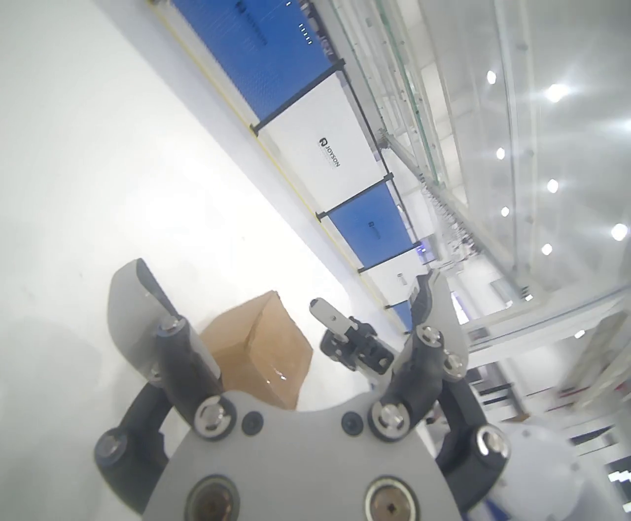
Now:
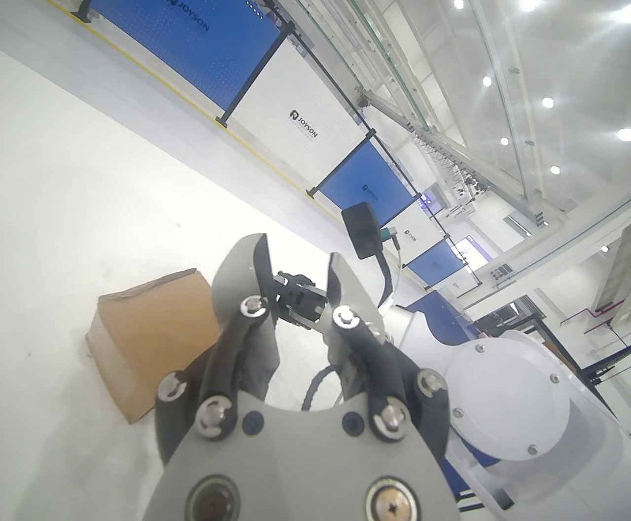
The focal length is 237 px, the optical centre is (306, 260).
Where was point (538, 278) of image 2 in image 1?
[512, 348]
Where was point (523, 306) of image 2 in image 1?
[491, 371]
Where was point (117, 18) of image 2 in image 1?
[182, 7]
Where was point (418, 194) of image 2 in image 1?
[418, 242]
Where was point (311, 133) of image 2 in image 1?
[334, 163]
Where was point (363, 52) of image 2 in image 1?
[394, 99]
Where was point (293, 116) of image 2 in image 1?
[321, 143]
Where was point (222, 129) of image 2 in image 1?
[253, 137]
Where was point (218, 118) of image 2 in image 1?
[252, 126]
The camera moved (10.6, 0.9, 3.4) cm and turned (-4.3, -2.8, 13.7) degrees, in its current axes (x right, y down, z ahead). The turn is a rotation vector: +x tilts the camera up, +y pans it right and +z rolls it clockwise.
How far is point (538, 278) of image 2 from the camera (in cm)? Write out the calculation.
Same point in image 1: (512, 348)
Lens distortion: too large to triangulate
Depth ≈ 457.0 cm
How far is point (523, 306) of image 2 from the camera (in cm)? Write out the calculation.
Same point in image 1: (491, 371)
Lens distortion: too large to triangulate
Depth ≈ 531.7 cm
